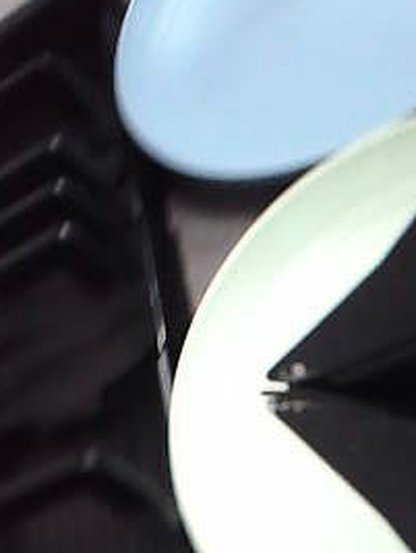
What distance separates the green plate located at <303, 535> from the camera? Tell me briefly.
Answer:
Its depth is about 12.6 inches.
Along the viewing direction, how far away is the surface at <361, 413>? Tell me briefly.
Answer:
Approximately 4.1 inches.
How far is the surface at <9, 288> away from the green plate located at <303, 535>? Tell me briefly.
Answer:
5.8 inches or so.
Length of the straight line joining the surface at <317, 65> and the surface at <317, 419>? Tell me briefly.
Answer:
The distance is about 13.0 inches.
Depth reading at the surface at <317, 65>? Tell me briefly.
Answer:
Roughly 16.7 inches.
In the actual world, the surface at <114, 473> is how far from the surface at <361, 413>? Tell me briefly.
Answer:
About 7.6 inches.
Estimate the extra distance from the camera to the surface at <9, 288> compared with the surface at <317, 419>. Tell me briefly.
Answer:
by 9.9 inches
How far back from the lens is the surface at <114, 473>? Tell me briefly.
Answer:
About 11.3 inches.
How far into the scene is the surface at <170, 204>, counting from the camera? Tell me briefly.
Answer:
Looks like 17.1 inches.
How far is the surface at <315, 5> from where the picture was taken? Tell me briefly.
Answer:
It's 17.4 inches away.
